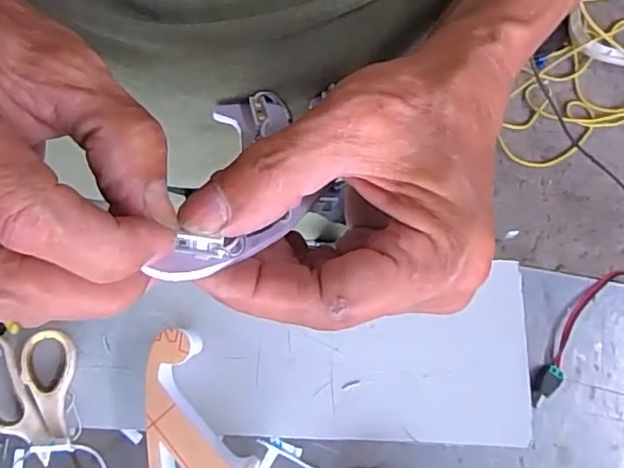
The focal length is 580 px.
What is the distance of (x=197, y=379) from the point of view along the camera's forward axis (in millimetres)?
446

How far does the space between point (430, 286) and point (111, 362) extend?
342mm

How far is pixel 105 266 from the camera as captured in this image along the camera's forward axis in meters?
0.157

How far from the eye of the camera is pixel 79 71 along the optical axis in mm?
176

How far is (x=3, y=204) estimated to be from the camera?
0.141 meters

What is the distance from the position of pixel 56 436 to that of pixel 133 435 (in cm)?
5.5

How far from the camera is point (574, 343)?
1.525ft

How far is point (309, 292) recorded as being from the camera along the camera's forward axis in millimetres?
179

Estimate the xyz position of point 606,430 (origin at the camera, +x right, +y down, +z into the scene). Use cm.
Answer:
(21.5, 14.4, 44.9)

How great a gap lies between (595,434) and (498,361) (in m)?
0.086

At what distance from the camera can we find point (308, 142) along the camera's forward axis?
0.178 metres

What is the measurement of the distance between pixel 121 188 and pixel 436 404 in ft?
1.119

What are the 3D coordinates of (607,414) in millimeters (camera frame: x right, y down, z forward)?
(217, 133, 451)

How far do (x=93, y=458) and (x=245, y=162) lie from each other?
0.345m

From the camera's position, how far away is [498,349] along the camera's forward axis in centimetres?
45.1

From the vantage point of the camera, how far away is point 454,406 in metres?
0.444

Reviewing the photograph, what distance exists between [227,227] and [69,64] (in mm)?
71

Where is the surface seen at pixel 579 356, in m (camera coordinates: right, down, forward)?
(0.203, 0.092, 0.463)
